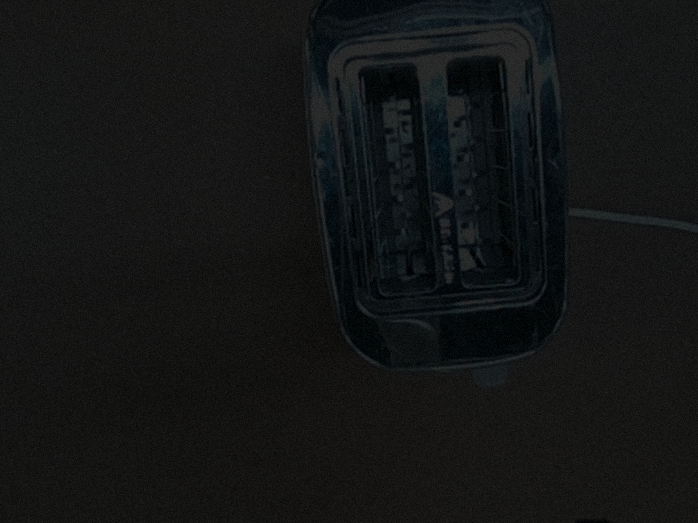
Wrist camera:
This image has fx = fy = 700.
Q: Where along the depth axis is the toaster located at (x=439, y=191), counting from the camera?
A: The camera is 44 cm from the toaster located at (x=439, y=191).
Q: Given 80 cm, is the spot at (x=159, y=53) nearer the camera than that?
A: Yes.
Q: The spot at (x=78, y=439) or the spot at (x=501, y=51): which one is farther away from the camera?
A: That would be the spot at (x=78, y=439).
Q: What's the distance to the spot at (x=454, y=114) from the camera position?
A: Close to 44 cm.
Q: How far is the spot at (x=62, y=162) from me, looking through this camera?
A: Roughly 62 cm from the viewpoint.
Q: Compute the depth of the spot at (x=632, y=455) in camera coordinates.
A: The camera is 63 cm from the spot at (x=632, y=455).
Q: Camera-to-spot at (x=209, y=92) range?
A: Approximately 60 cm.
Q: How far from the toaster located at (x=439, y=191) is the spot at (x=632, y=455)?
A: approx 36 cm
